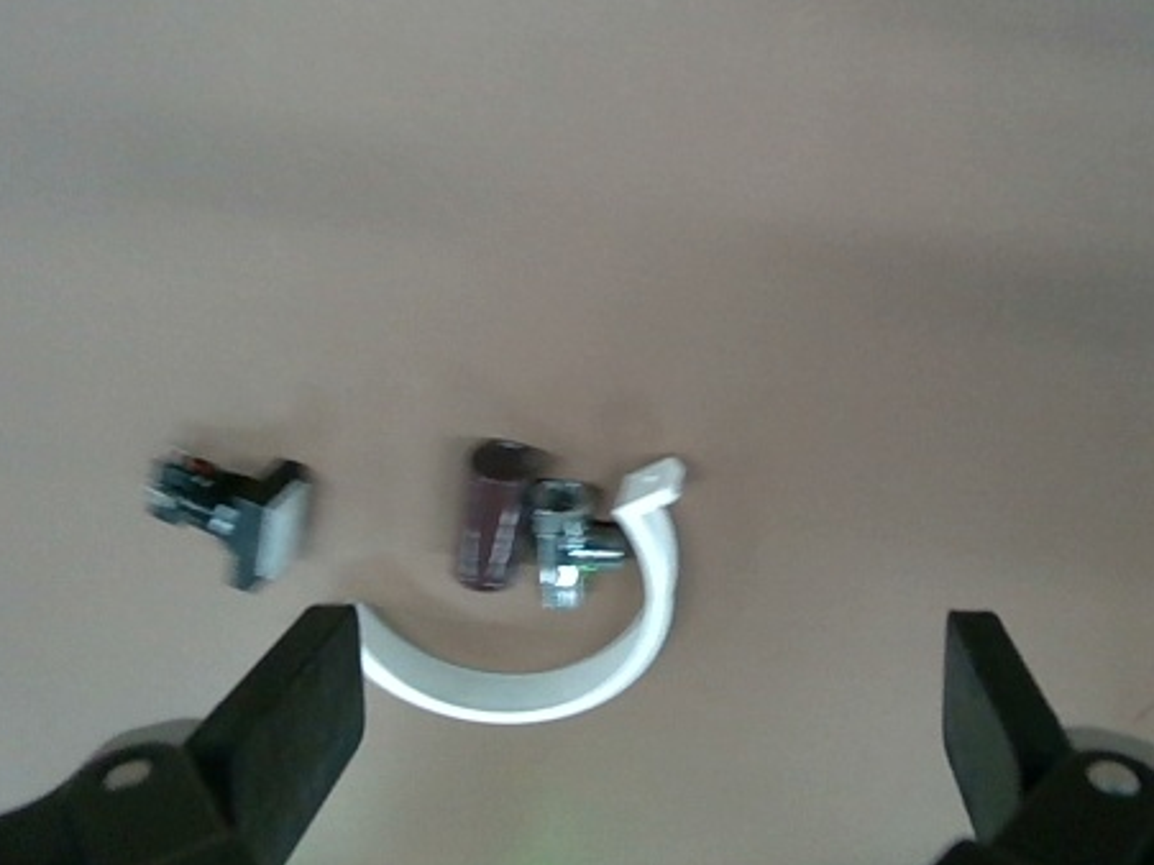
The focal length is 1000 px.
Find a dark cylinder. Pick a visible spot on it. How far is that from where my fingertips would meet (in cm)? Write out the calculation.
Where the fingertips would meet: at (651, 665), depth ≈ 16.4 cm
Dark cylinder: at (490, 518), depth ≈ 41.2 cm
Ahead = object depth - fingertip depth = 41.2 - 16.4 = 24.8 cm
Right of the fingertips ≈ -8.3 cm
Down from the fingertips ≈ 3.3 cm
Total distance = √(ahead² + right² + down²) = √(24.8² + (-8.3)² + 3.3²) = 26.4 cm
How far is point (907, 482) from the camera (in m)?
0.427
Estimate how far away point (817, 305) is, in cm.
39.5
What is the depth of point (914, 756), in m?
0.493
